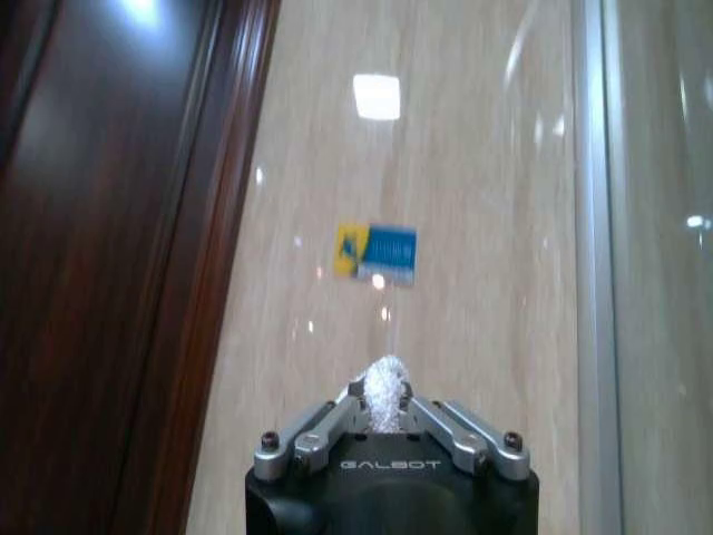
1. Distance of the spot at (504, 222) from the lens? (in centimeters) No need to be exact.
55 cm
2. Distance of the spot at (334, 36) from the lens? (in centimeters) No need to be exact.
66 cm
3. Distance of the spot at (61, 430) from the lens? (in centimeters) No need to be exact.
52 cm
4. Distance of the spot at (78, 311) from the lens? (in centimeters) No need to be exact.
54 cm
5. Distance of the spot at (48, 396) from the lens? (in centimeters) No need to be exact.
52 cm
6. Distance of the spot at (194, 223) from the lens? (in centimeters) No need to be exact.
61 cm
